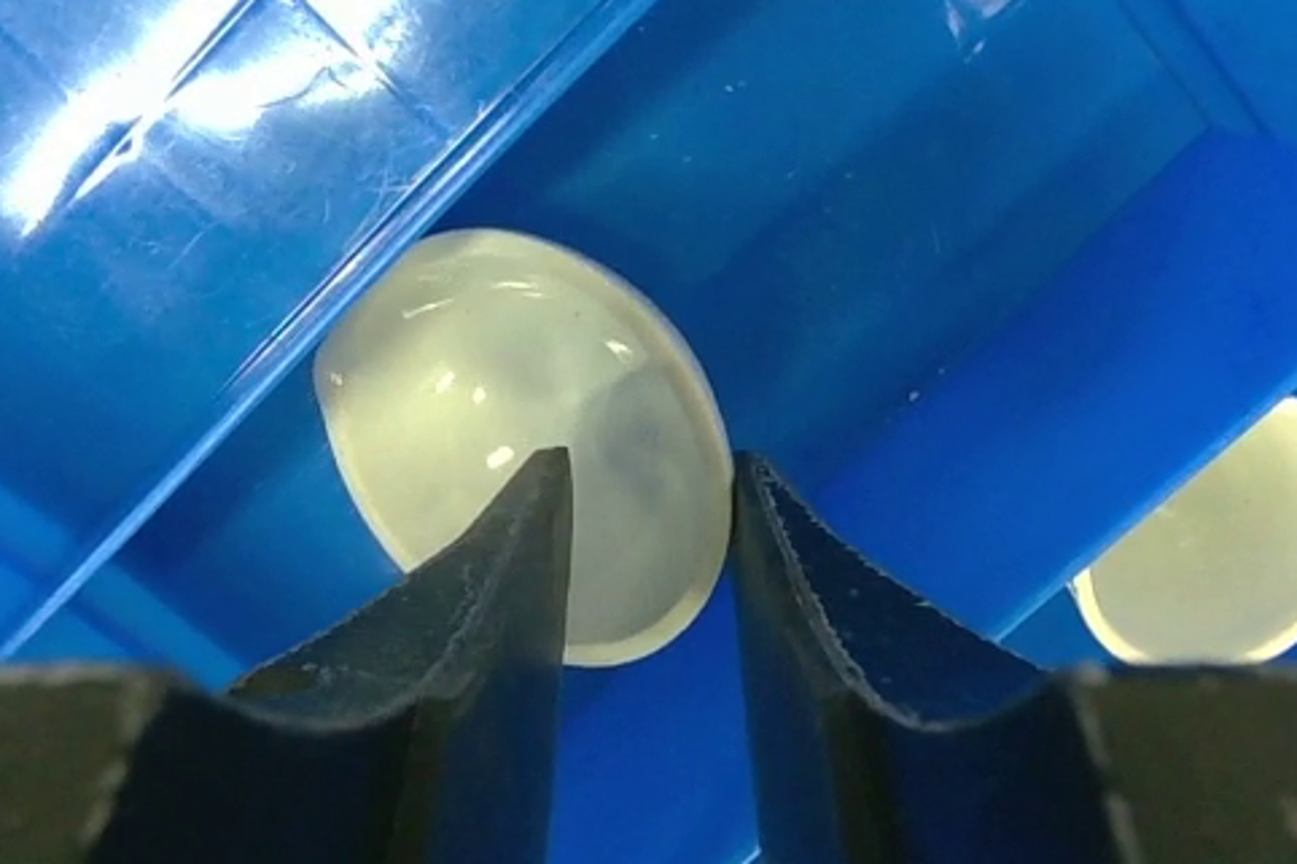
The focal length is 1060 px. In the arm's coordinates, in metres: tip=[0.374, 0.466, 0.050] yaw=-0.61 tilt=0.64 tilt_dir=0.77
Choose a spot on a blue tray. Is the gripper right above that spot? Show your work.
Blue tray: pixel (1026, 60)
Spot straight below the gripper: (650, 477)
Error right in the picture: about 0.063 m
Error up in the picture: about 0.057 m
Picture right, in the arm's axes = (cos(yaw), sin(yaw)) = (cos(-0.61), sin(-0.61)) = (0.820, -0.573)
Picture up, in the arm's axes = (-sin(yaw), cos(yaw)) = (0.573, 0.820)
Move = error right * picture right + error up * picture up = 0.063 * (0.820, -0.573) + 0.057 * (0.573, 0.820) = (0.084, 0.011) m
Goal = tip + move = (0.374, 0.466) + (0.084, 0.011) = (0.458, 0.477) m
Length of the move = sqrt(0.084^2 + 0.011^2) = 0.085 m
Lined up (within 0.02 m)? 0.085 >= 0.02, so no
